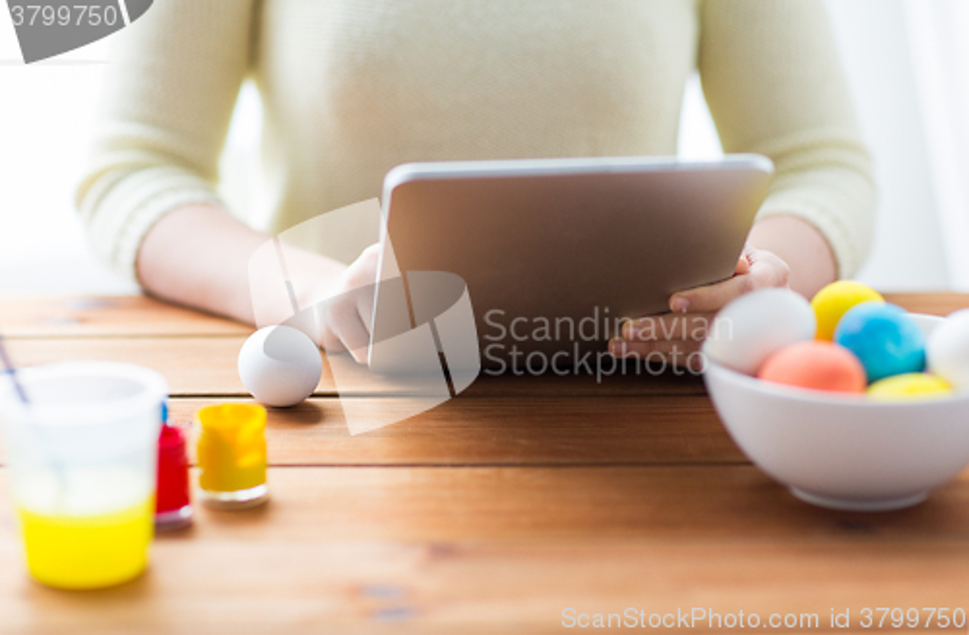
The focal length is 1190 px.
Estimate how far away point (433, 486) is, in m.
0.57
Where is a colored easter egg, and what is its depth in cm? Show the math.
Location: (816, 368)
Opposite edges: (764, 362), (863, 372)
Size in pixels = √((863 - 764)² + (372 - 362)²) = 100 px
True size ≈ 4.3 cm
Distance from the camera = focal length · true size / size in pixels = 1190 · 4.3 / 100 = 51.2 cm
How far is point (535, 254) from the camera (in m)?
0.65
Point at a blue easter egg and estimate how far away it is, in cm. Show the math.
Location: (882, 339)
Opposite edges: (843, 316), (923, 364)
Size in pixels = √((923 - 843)² + (364 - 316)²) = 93 px
True size ≈ 4.3 cm
Distance from the camera = focal length · true size / size in pixels = 1190 · 4.3 / 93 = 55.0 cm
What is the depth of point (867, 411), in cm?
49.9
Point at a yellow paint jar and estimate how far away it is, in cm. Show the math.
Location: (233, 455)
Opposite edges: (231, 403), (233, 508)
Size in pixels = √((233 - 231)² + (508 - 403)²) = 105 px
True size ≈ 4.8 cm
Distance from the camera = focal length · true size / size in pixels = 1190 · 4.8 / 105 = 54.4 cm
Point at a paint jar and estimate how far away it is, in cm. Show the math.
Location: (173, 481)
Opposite edges: (173, 426), (173, 529)
Size in pixels = 529 - 426 = 103 px
True size ≈ 4.6 cm
Distance from the camera = focal length · true size / size in pixels = 1190 · 4.6 / 103 = 53.1 cm
